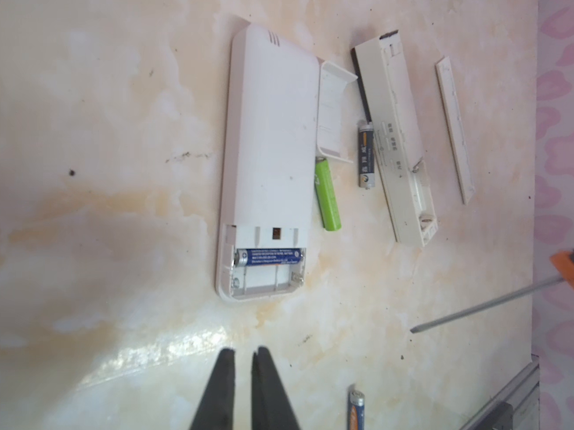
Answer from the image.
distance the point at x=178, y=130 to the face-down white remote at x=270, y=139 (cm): 5
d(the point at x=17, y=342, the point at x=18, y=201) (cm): 5
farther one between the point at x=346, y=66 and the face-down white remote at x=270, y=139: point at x=346, y=66
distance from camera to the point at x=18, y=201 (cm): 9
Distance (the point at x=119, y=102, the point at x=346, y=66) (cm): 16
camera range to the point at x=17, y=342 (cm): 9
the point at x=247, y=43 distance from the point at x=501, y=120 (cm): 46
